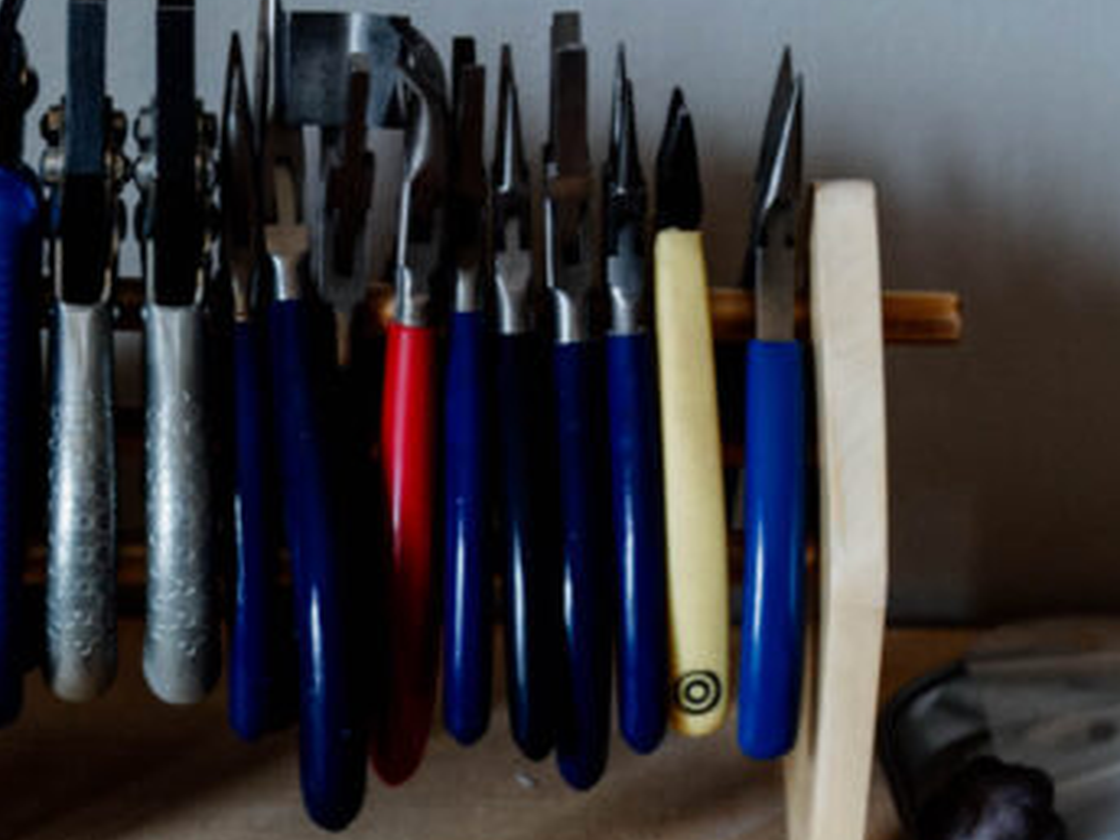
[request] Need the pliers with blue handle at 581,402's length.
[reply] Roughly 13.8 centimetres.
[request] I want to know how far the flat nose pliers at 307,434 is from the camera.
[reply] Roughly 71.7 centimetres.
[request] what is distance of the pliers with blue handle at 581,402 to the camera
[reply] Roughly 73.3 centimetres.
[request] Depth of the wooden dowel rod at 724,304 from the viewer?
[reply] Roughly 74.6 centimetres.
